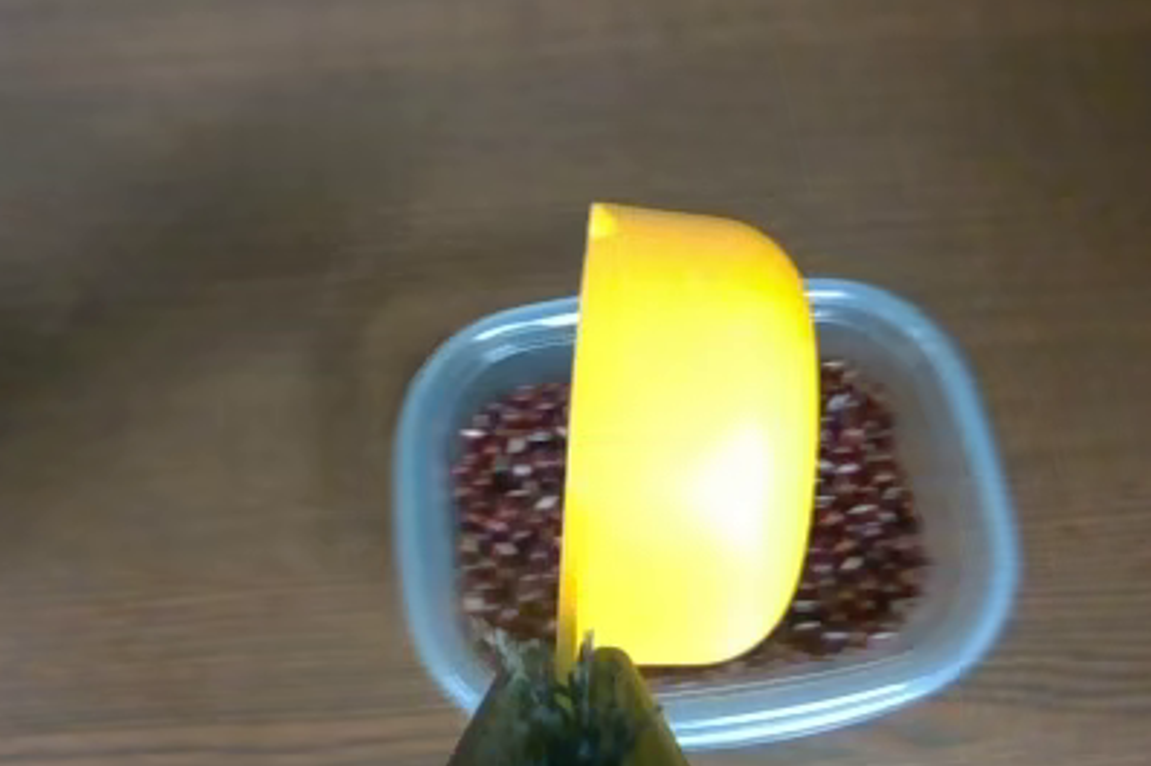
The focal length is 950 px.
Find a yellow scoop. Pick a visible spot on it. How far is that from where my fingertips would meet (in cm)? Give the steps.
Where the fingertips would meet: at (578, 692), depth ≈ 9.5 cm
Yellow scoop: at (694, 410), depth ≈ 11.1 cm
Ahead = object depth - fingertip depth = 11.1 - 9.5 = 1.6 cm
Right of the fingertips ≈ 1.4 cm
Down from the fingertips ≈ -2.7 cm
Distance = sqrt(ahead^2 + right^2 + down^2) = sqrt(1.6^2 + 1.4^2 + (-2.7)^2) = 3.4 cm
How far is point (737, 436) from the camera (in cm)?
11.2
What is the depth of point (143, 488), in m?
0.315
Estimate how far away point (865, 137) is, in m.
0.383
